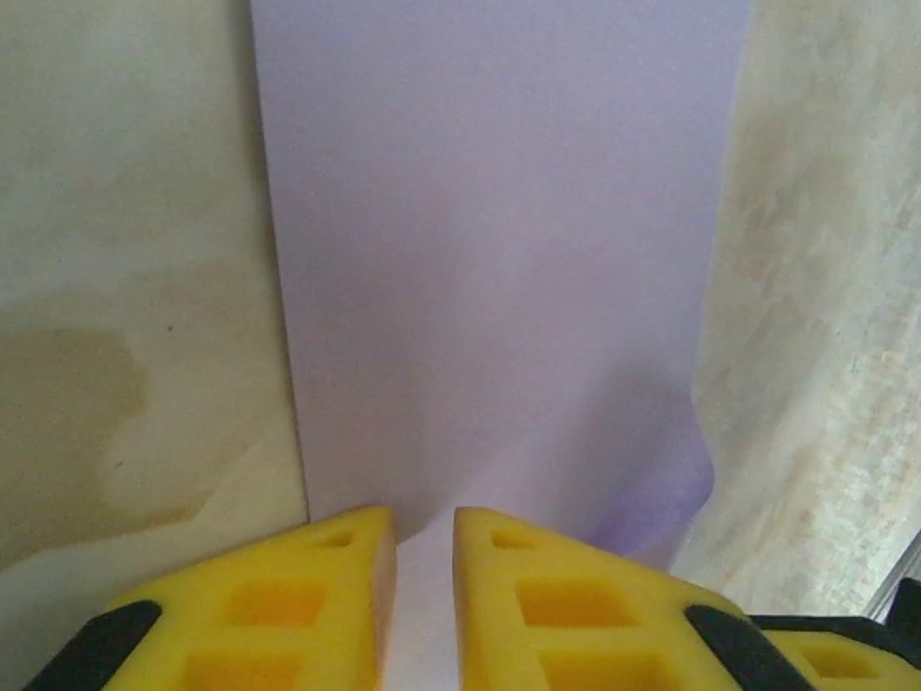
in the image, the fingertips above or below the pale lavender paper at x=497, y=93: below
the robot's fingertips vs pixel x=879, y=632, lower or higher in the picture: higher
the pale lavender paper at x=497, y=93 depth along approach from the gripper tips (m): 0.02
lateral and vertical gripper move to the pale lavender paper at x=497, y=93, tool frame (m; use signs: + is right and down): [0.01, -0.06]
